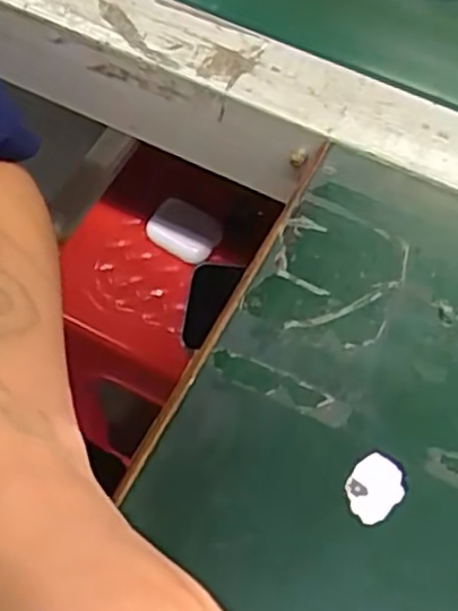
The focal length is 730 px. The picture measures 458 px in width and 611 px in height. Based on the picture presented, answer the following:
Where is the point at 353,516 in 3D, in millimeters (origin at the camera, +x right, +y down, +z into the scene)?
(40, 68, 236)

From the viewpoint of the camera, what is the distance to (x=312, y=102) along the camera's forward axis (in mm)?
305

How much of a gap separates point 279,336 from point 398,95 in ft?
0.413

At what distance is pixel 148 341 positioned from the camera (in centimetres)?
57.4

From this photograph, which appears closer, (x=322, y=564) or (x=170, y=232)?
(x=322, y=564)

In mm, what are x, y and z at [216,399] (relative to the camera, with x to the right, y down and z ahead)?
(-4, 32, 249)

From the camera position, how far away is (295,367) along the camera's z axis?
0.256m

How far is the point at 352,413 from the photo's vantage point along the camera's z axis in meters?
0.248

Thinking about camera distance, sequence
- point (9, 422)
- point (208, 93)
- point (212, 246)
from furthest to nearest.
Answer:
point (212, 246), point (208, 93), point (9, 422)

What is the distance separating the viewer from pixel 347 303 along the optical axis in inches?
10.44

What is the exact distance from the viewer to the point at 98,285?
1.968ft

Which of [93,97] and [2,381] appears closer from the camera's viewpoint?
[2,381]

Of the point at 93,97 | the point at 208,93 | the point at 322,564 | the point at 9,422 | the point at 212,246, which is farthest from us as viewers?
the point at 212,246

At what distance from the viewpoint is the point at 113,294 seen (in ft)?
1.953

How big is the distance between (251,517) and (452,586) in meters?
0.066

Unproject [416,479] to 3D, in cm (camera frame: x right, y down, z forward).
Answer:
(6.2, 5.7, 24.0)

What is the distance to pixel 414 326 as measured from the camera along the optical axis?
0.263 meters

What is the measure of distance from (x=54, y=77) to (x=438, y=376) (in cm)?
23.4

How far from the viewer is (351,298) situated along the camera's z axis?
10.47 inches

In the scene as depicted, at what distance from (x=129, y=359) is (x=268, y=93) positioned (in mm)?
305

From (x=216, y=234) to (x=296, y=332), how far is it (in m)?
0.330

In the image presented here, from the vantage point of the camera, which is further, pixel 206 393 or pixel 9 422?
pixel 206 393

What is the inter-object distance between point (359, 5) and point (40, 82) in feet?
0.532
